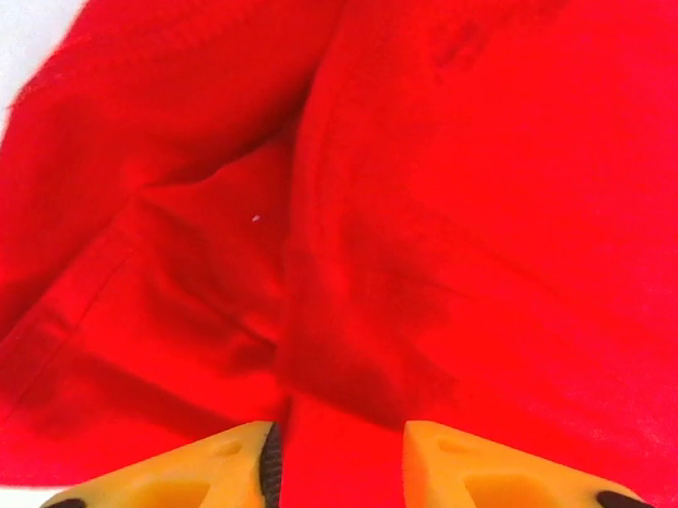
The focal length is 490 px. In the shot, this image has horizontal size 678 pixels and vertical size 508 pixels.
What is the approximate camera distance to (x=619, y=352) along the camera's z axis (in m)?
0.137

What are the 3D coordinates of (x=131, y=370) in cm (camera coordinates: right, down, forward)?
(-4.6, 2.6, 10.7)

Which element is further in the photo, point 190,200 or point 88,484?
point 190,200

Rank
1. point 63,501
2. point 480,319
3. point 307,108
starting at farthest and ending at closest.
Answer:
1. point 480,319
2. point 307,108
3. point 63,501

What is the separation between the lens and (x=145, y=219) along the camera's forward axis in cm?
10.5

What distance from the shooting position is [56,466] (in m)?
0.101

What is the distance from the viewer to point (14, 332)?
100 millimetres

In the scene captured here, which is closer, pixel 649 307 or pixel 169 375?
pixel 169 375

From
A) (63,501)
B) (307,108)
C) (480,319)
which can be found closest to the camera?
(63,501)

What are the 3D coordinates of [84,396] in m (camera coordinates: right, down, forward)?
(-0.054, 0.030, 0.103)

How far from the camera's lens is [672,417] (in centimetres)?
14.4

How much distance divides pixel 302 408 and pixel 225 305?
0.102ft

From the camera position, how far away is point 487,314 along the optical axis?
0.126 m

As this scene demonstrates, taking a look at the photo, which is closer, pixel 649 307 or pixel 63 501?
pixel 63 501

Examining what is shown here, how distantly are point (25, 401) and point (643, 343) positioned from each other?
6.12 inches

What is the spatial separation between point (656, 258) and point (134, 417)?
5.50 inches

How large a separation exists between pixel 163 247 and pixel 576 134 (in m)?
0.104

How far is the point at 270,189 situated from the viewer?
110 millimetres

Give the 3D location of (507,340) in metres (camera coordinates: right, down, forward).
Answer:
(0.044, 0.023, 0.129)

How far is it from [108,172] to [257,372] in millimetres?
55

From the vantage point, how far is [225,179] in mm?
107

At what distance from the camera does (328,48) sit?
103 millimetres

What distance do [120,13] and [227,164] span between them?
3.5 centimetres
